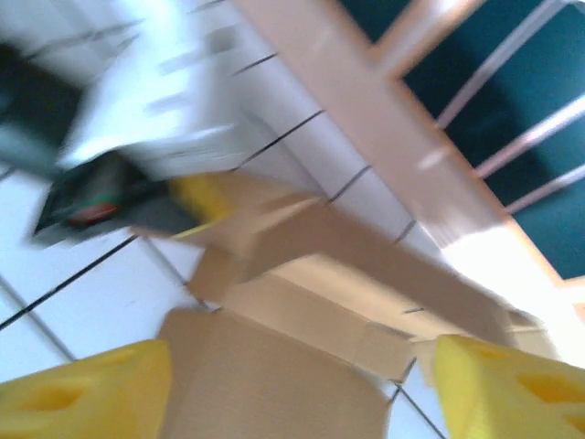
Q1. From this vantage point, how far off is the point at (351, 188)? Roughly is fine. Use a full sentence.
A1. The z-distance from the camera to the point at (351, 188) is 0.47 meters.

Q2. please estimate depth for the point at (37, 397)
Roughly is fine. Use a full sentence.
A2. The distance between the lens and the point at (37, 397) is 0.07 meters.

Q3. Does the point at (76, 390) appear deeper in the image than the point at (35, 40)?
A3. No

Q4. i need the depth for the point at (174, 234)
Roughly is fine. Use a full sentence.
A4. Judging by eye, the point at (174, 234) is 0.22 meters from the camera.

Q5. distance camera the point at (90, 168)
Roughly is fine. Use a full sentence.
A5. The point at (90, 168) is at a depth of 0.16 meters.

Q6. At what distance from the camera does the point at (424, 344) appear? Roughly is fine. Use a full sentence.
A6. The point at (424, 344) sits 0.42 meters from the camera.

